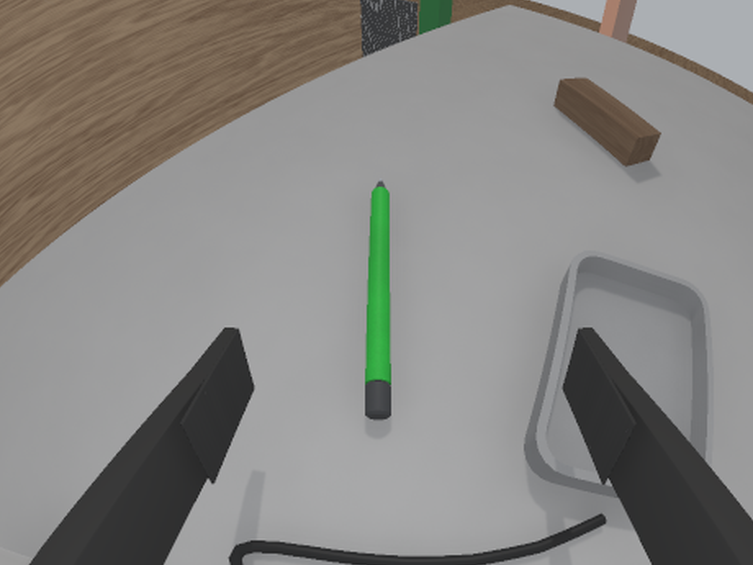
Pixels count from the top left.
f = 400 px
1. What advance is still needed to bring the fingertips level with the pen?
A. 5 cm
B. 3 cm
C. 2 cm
A
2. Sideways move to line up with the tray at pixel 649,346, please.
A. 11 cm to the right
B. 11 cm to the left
A
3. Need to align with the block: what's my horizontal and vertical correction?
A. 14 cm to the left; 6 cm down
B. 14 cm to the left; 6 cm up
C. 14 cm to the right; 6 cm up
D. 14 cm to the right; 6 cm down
C
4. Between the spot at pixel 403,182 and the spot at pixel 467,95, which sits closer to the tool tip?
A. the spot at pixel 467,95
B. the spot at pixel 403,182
B
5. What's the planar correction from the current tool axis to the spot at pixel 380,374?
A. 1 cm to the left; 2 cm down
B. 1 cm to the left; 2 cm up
A
